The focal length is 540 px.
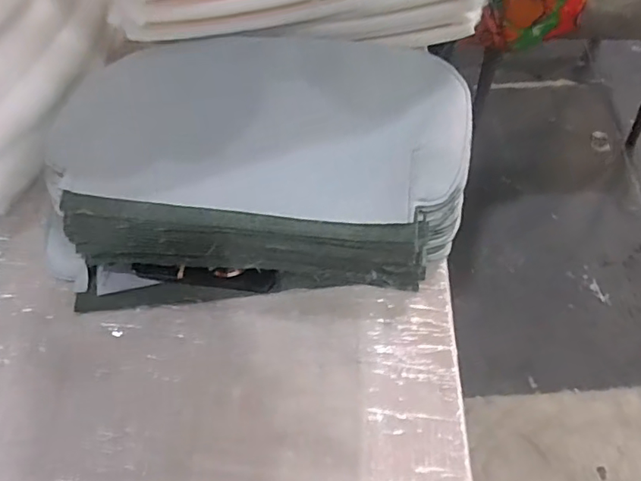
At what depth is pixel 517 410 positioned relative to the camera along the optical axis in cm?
119.9

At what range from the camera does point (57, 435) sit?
54.4 centimetres

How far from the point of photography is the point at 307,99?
0.630 meters

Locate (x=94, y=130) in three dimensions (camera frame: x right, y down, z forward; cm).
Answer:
(-25.8, -12.5, 62.1)

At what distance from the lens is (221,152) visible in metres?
0.619

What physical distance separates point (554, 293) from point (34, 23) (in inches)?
48.96

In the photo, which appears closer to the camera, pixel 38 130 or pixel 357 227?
pixel 357 227

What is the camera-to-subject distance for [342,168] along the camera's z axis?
582mm

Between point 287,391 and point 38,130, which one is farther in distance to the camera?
point 38,130

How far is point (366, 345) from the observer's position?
56.2 centimetres

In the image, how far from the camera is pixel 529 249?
1437 millimetres

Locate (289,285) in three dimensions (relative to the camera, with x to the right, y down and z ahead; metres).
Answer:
(-0.034, 0.050, 0.598)

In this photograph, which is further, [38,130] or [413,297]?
[38,130]

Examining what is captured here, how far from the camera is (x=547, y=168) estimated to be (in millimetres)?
1502

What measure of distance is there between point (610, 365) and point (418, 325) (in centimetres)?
91.2

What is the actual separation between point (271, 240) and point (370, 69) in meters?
0.233

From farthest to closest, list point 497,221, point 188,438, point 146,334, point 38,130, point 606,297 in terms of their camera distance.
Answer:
point 497,221
point 606,297
point 38,130
point 146,334
point 188,438

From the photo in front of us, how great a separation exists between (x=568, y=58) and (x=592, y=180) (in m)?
0.443

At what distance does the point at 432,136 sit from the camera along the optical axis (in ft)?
1.866

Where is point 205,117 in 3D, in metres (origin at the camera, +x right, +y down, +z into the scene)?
(-0.135, -0.145, 0.638)

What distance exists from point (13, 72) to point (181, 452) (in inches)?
18.01

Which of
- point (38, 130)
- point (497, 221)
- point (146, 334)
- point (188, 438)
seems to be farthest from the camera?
point (497, 221)

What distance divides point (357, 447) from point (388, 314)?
14.2 centimetres
